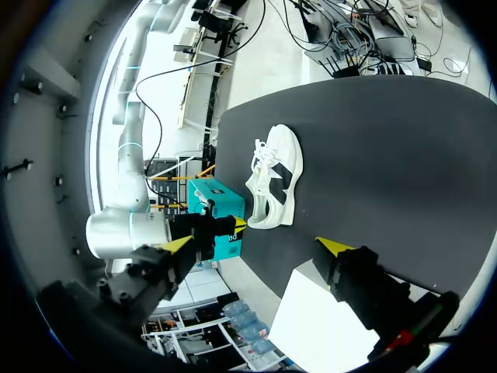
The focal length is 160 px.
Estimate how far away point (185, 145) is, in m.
3.11
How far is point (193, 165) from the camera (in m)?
3.28
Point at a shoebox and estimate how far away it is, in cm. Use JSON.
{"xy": [230, 203], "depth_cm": 63.1}
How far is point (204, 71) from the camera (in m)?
2.90
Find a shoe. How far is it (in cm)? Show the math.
Pixel: (276, 161)
Endpoints: (264, 228), (283, 125)
Size in the image = √((283 - 264)² + (228 - 125)²) = 105 px
Actual size ≈ 28.0 cm
Depth = focal length · actual size / size in the image = 160 · 28.0 / 105 = 42.7 cm
